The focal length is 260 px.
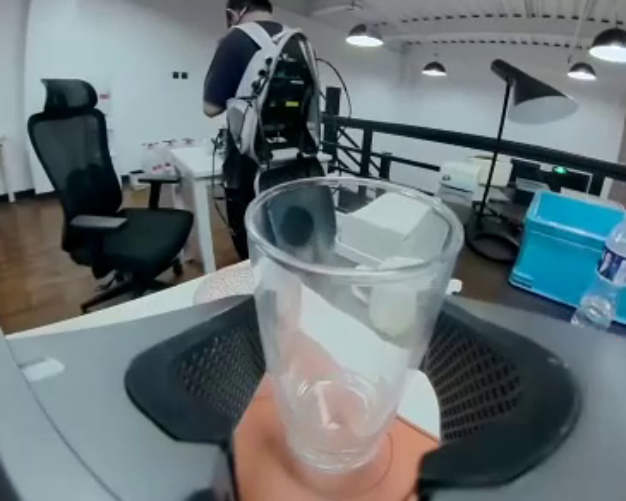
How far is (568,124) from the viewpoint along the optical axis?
2.708 meters

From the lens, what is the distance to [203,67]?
276.3 centimetres

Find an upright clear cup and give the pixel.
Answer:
(345, 323)

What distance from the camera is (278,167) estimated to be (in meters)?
0.873

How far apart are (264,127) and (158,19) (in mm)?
3217

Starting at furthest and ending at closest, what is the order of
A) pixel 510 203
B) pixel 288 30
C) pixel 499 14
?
pixel 499 14, pixel 510 203, pixel 288 30

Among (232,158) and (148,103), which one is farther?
(148,103)

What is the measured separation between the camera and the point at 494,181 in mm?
1000

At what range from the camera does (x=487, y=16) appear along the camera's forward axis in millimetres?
2392

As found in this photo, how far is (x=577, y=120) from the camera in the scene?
2.595m

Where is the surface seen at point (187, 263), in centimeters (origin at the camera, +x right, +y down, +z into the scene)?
(-83.7, 11.3, 173.0)

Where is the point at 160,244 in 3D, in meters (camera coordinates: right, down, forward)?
(-0.654, 0.002, 1.071)

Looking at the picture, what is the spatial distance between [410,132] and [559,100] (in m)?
1.199

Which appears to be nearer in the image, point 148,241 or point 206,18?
point 148,241

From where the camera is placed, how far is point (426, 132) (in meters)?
1.318

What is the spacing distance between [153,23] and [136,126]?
131.2 centimetres

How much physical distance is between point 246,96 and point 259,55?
0.142 metres

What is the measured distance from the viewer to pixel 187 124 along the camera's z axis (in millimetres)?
3033
